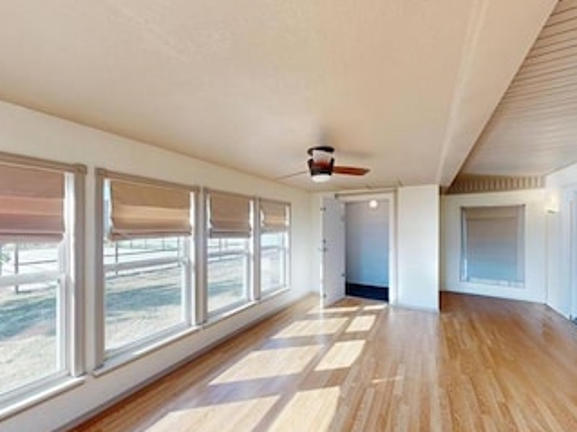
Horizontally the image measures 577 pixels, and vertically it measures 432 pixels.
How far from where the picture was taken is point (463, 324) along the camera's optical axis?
5.13 m

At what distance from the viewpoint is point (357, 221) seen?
8.53 meters

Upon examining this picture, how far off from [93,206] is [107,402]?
59.8 inches

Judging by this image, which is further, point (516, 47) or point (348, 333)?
point (348, 333)

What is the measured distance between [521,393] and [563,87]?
245 cm

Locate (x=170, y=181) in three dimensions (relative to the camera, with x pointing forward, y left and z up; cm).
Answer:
(342, 116, 32)

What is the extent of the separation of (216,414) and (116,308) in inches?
47.8

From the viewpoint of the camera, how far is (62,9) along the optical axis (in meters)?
1.25

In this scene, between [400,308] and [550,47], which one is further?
[400,308]

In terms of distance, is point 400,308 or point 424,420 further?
point 400,308

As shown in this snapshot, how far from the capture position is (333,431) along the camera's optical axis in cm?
246

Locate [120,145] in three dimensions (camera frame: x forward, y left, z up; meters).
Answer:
(2.88, 1.39, 0.57)

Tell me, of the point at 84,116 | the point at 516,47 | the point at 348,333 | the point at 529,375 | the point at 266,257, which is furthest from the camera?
the point at 266,257

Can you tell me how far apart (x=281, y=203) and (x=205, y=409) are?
11.6 ft

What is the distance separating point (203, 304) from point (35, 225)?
6.54 feet

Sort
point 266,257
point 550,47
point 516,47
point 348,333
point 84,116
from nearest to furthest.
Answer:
point 516,47, point 550,47, point 84,116, point 348,333, point 266,257

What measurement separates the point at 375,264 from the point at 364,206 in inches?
53.7

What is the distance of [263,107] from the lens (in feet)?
7.54

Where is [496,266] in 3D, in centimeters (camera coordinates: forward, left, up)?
(700, -400, -101)

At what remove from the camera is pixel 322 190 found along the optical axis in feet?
21.5

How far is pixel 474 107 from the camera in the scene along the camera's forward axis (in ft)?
7.73

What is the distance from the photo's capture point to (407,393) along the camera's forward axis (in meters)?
3.03

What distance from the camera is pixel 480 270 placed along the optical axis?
7176 mm
